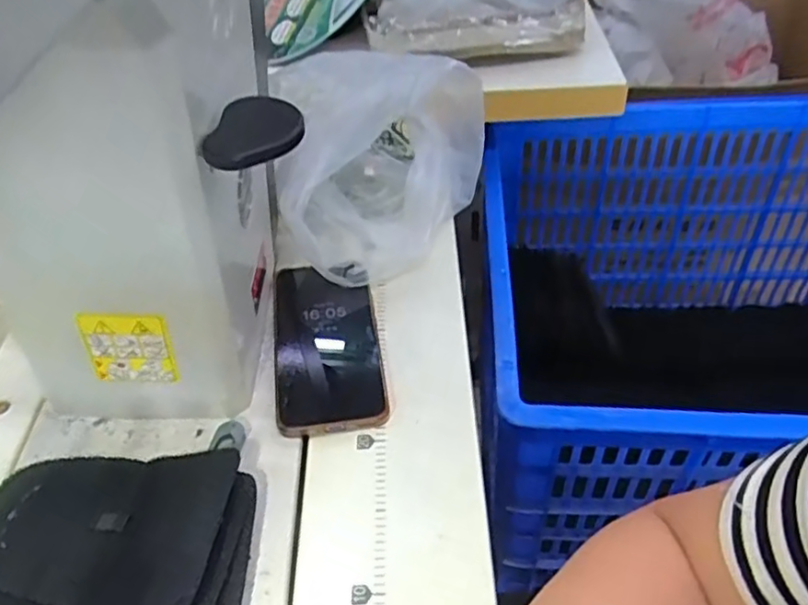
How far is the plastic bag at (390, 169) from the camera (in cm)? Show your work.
Opposite edges: (365, 50), (365, 285)
Actual span ~ 19.7 cm
Span in the image = 285 - 50 = 235 px
Focal length ~ 660 px
Depth = focal length * actual span / span in the image = 660 * 19.7 / 235 = 55.3 cm
